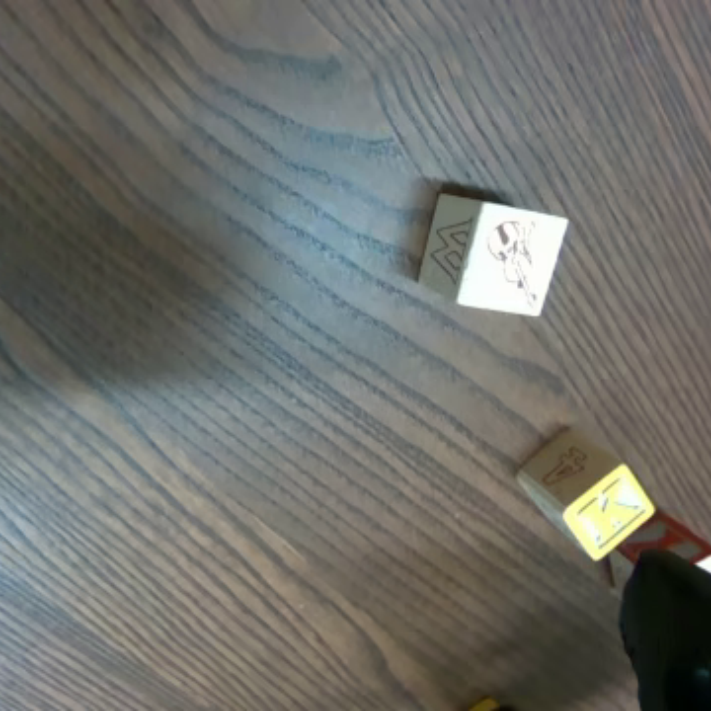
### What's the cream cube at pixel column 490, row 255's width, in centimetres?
Looks like 3.9 centimeters.

